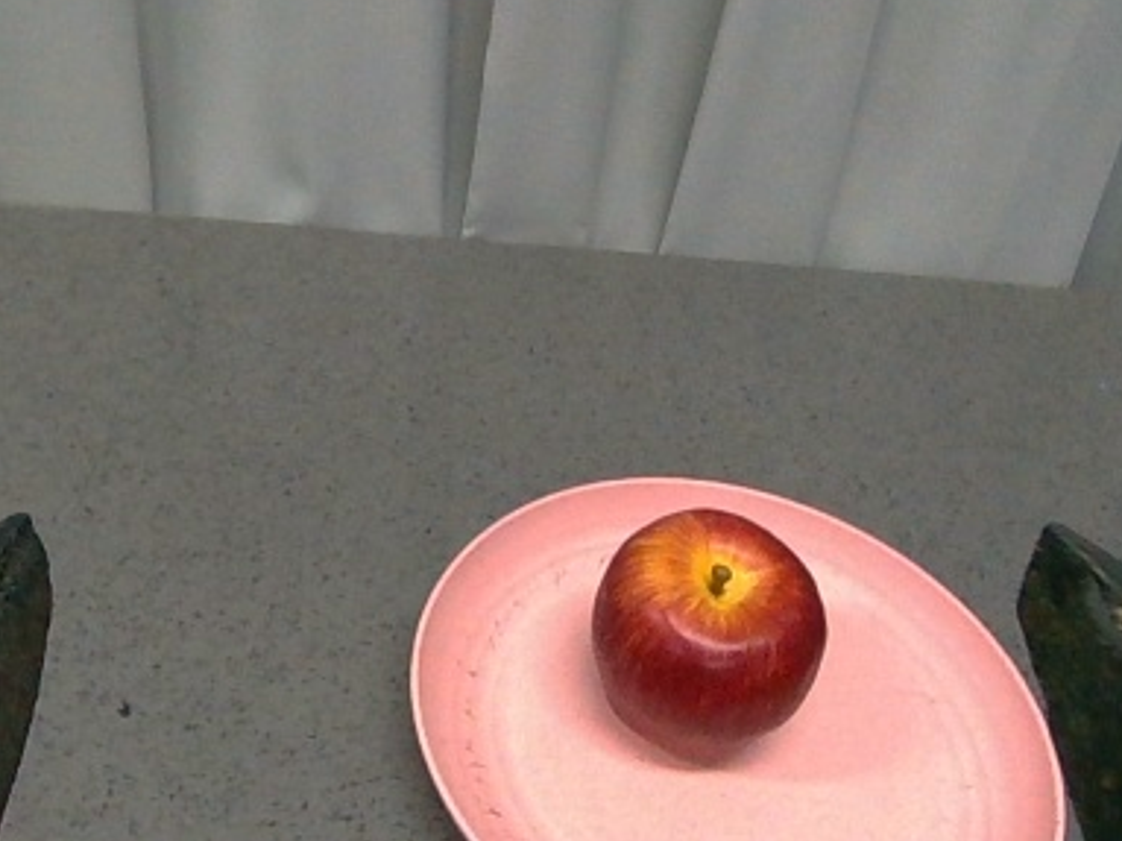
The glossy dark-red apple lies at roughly 38.8 centimeters from the camera.
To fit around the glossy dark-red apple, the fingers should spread 7.7 centimeters.
